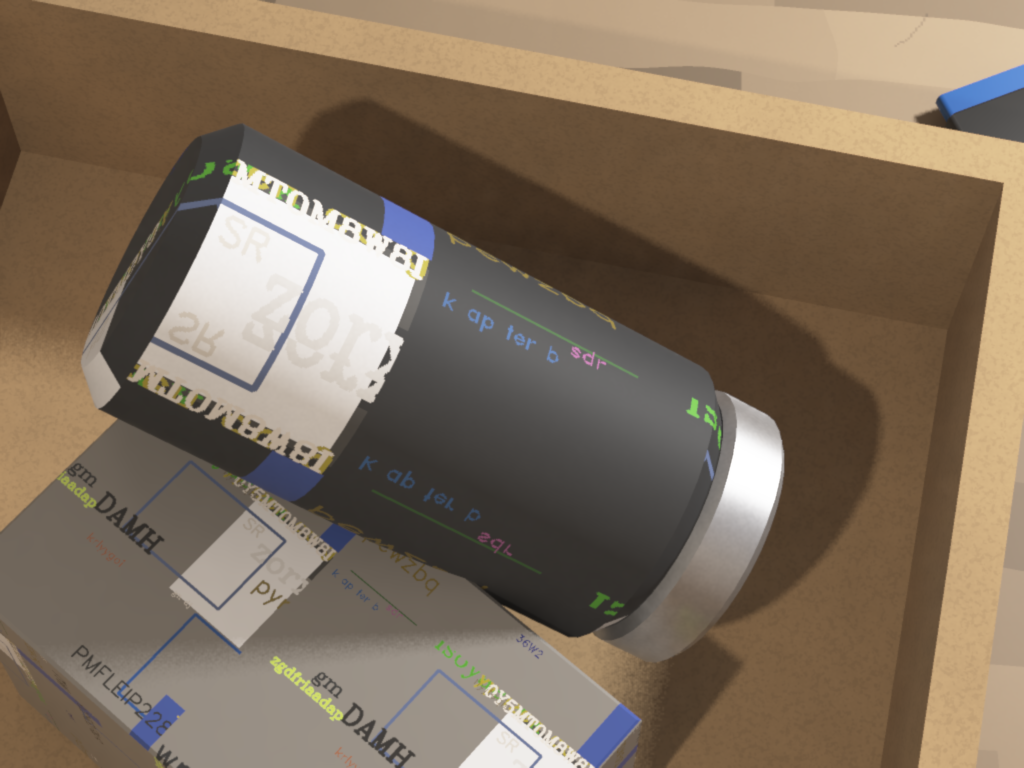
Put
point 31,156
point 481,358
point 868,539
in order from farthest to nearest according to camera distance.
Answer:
point 31,156 > point 868,539 > point 481,358

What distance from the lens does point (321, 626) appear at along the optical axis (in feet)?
1.566

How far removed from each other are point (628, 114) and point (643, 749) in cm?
14.4

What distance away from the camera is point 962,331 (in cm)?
55.5

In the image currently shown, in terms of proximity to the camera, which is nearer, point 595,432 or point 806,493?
point 595,432

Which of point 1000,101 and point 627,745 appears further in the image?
point 1000,101

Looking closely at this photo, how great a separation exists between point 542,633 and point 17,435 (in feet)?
0.445

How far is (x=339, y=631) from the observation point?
47.7 centimetres

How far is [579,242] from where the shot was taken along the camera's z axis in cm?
59.3

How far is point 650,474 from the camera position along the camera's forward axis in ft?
1.539

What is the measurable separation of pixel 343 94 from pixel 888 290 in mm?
140

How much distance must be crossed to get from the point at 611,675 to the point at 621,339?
0.105 meters

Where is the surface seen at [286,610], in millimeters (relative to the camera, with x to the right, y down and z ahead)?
(-45, 45, 479)

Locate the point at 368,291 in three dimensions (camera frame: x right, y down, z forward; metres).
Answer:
(-0.027, -0.017, 0.453)

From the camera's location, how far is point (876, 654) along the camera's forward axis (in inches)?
21.93

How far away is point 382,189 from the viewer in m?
0.591

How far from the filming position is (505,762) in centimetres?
46.6
